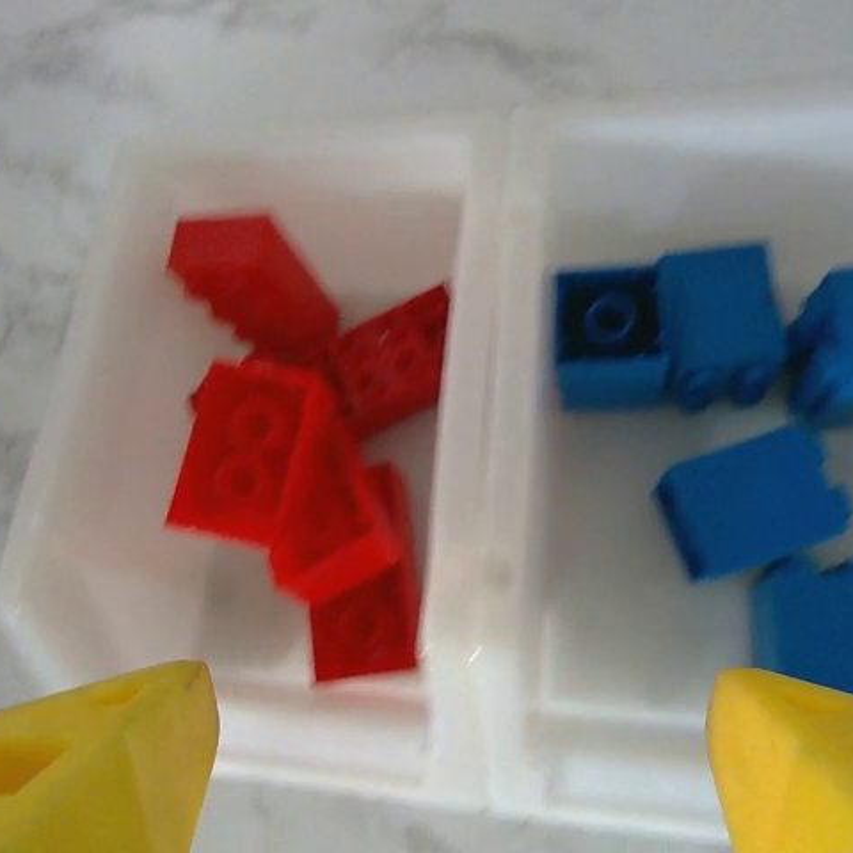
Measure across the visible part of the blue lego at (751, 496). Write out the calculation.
Physical size ≈ 3.2 cm
Opposite edges: (732, 444), (774, 560)
Apparent size = sqrt((774 - 732)^2 + (560 - 444)^2) = 123 px
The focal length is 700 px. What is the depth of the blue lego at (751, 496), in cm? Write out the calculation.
Depth = focal length * physical size / apparent size = 700 * 3.2 / 123 = 18.2 cm
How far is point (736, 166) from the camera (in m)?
0.19
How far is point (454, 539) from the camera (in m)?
0.15
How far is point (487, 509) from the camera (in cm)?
15.4
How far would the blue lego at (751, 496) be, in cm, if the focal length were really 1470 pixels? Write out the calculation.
Depth = focal length * physical size / apparent size = 1470 * 3.2 / 123 = 38.2 cm
